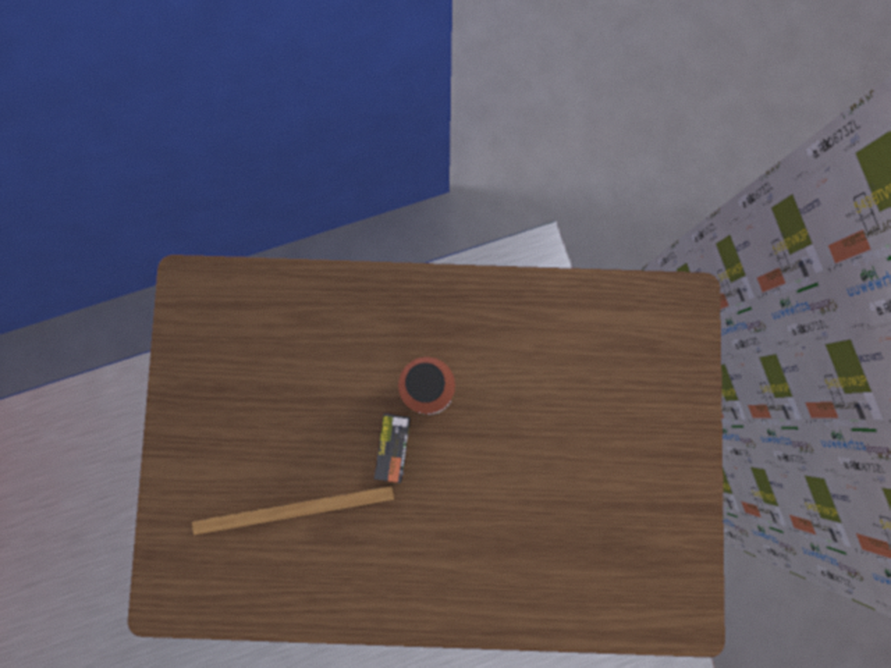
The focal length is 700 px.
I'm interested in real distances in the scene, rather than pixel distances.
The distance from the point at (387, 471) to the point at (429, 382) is 0.151 metres.
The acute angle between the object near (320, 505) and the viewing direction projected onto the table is 80 degrees.
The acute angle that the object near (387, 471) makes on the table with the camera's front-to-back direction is 8 degrees.
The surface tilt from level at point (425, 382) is 0 degrees.
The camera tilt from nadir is 7 degrees.
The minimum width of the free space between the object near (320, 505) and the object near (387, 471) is 0.005 metres.
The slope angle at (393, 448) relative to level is 0 degrees.
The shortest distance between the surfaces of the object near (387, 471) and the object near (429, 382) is 0.008 metres.
